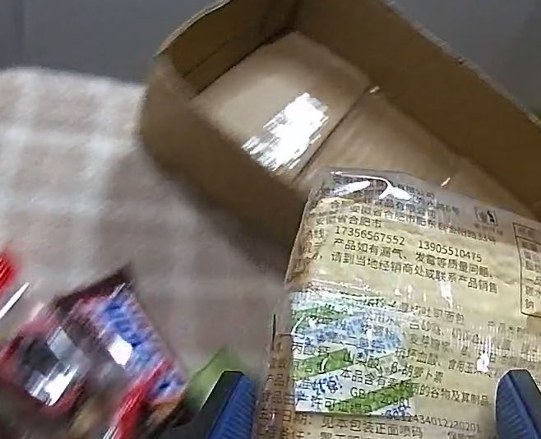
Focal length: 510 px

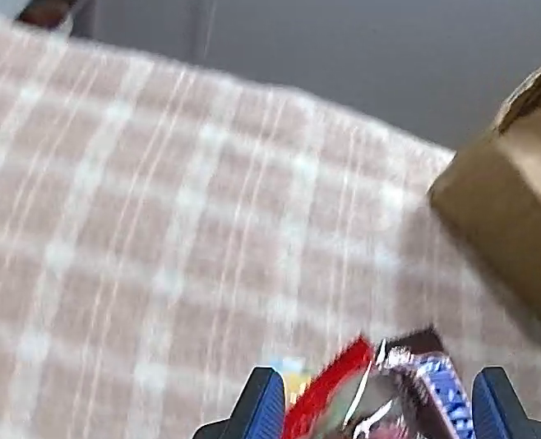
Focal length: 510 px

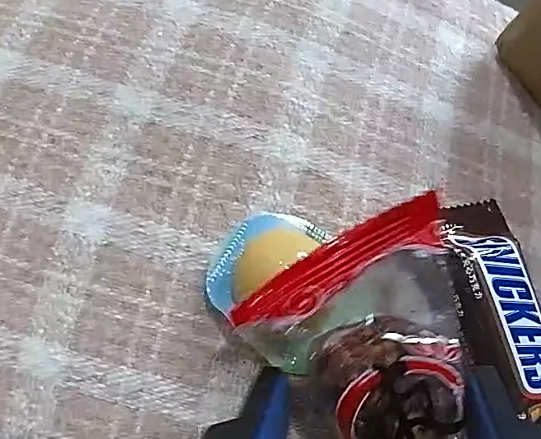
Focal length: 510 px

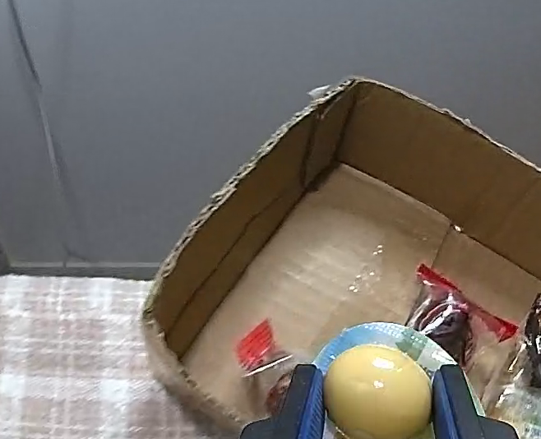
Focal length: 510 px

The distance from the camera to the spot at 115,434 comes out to 19.1cm.
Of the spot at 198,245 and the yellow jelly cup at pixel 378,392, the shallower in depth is the yellow jelly cup at pixel 378,392.
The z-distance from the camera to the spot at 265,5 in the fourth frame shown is 53.2cm.
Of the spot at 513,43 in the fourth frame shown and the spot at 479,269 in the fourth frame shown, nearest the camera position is the spot at 479,269 in the fourth frame shown.
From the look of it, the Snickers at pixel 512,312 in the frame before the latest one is 12.7cm from the camera.
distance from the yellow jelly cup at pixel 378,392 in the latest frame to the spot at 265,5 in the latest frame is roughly 51.1cm
